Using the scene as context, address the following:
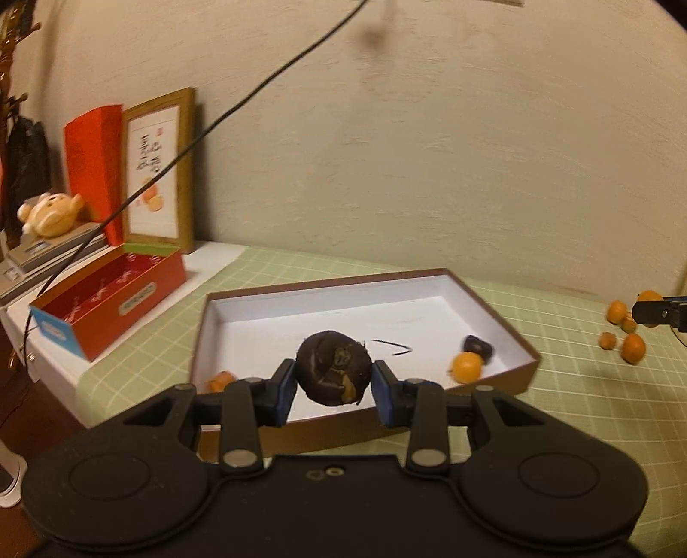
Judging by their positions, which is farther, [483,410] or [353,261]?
[353,261]

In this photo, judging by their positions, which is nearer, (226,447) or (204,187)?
(226,447)

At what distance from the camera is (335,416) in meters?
0.219

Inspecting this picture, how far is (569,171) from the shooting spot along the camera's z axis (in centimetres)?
38.3

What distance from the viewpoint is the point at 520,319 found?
0.397 meters

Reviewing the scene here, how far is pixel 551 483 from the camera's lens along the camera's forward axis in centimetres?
4.4

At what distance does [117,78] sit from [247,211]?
0.580 meters

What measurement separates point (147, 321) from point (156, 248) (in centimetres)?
16.2

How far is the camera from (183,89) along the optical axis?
483 mm

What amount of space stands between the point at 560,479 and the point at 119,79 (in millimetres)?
1011

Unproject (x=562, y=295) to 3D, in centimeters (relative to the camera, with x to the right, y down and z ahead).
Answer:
(38.6, 0.8, 44.8)

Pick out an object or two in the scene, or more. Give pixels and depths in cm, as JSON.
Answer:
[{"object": "brown box", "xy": [458, 326], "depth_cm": 39.0}]

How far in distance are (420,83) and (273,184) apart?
0.321 metres

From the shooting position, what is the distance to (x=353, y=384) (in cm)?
13.4

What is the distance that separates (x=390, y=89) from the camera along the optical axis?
428mm

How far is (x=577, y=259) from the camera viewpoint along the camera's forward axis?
43.8 centimetres

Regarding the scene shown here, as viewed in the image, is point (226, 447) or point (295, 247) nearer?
point (226, 447)

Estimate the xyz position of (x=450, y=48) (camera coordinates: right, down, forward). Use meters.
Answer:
(0.174, -0.372, 0.363)
